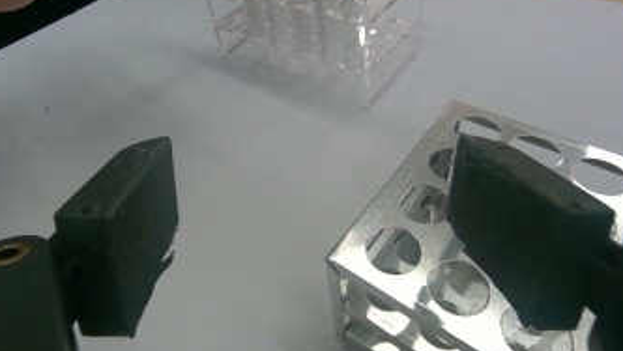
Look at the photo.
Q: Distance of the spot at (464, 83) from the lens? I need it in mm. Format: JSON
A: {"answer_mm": 314}
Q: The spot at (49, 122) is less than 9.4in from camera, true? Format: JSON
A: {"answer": false}
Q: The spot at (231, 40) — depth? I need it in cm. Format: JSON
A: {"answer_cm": 37.5}
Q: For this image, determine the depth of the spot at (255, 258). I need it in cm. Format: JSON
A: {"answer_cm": 23.0}
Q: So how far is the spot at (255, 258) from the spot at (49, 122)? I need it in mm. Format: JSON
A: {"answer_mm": 229}
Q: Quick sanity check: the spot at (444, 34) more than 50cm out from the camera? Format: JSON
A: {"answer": false}
